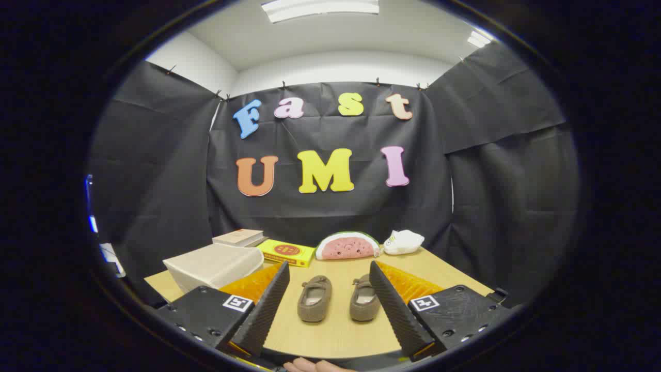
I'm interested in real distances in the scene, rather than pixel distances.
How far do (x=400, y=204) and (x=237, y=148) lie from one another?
1328 mm

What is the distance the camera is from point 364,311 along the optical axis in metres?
0.270

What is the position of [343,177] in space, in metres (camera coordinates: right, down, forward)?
(0.053, -0.085, 1.071)

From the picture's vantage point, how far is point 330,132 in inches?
43.35

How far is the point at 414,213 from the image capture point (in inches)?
40.84

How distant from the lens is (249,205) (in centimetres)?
105.6

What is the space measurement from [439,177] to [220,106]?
2103 mm

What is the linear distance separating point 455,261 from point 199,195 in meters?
2.019

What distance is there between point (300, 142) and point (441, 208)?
114.2cm

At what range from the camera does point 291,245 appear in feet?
2.527

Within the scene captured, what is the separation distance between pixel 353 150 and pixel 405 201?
0.527m

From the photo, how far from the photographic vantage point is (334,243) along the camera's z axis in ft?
2.362

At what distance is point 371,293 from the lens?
335 millimetres

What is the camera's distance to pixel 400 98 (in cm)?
110.7

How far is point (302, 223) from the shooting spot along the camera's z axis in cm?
103.6

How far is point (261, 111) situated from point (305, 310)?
1.483 m

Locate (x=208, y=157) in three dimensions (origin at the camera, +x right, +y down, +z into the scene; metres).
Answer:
(-1.077, -0.303, 1.080)

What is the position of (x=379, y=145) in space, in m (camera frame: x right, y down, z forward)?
(0.305, -0.344, 1.084)
